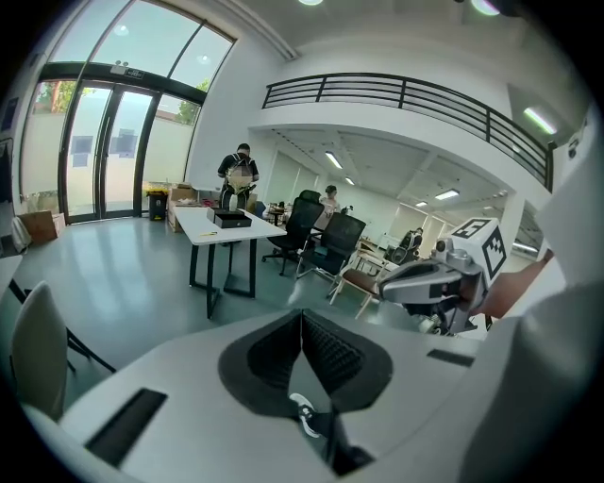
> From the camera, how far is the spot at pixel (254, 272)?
125.3 centimetres
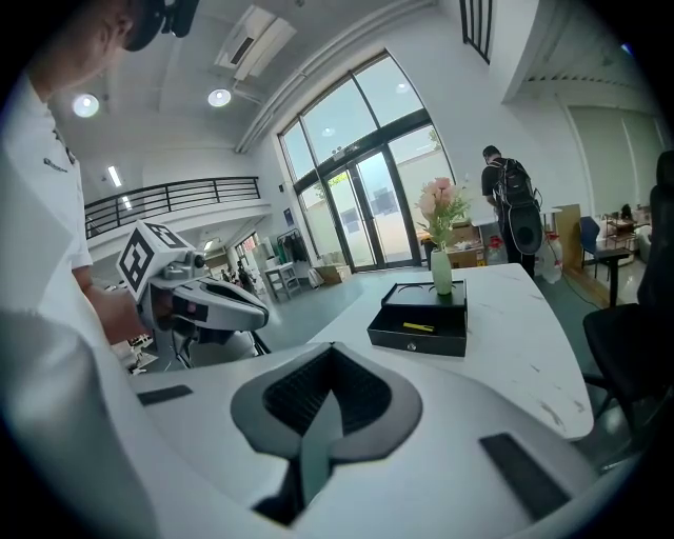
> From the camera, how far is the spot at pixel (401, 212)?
287.0 centimetres
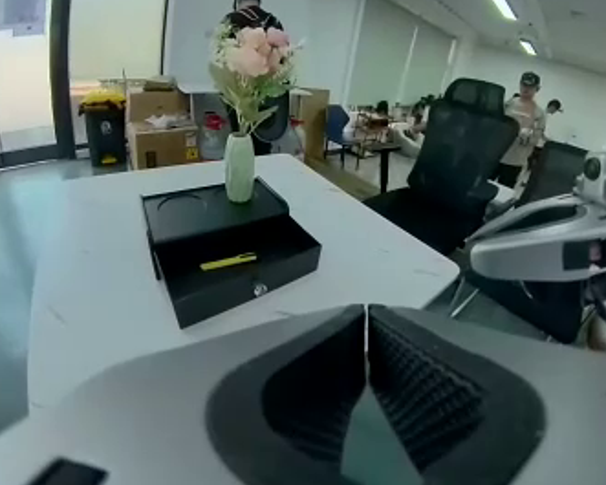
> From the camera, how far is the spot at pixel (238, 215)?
50.8 centimetres
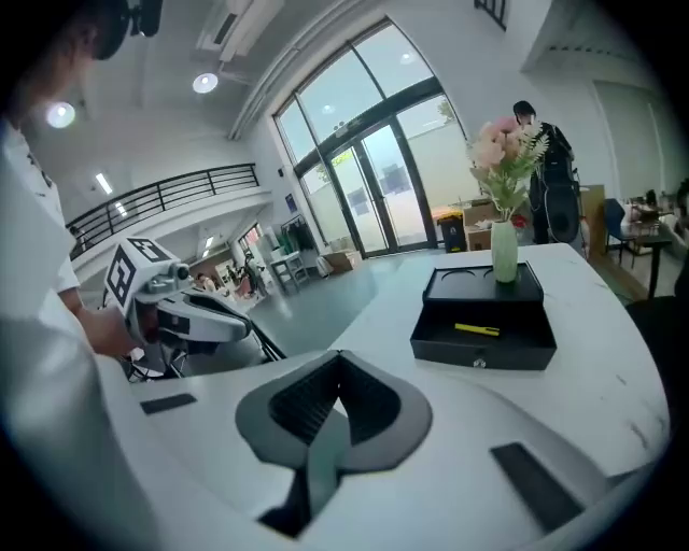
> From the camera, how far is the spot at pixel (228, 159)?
344.4 centimetres
